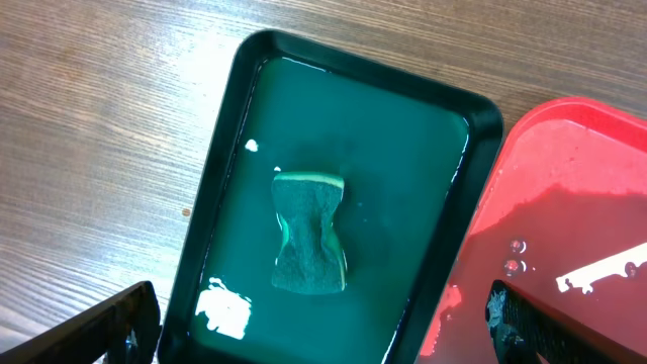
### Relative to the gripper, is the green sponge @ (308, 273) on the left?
Yep

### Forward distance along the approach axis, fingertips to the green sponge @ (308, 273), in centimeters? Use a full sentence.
The axial distance from the jaws to the green sponge @ (308, 273) is 11.8 centimeters.

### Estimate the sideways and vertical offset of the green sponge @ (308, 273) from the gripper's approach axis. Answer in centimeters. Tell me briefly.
Move 1.1 centimeters to the left and 9.4 centimeters down.

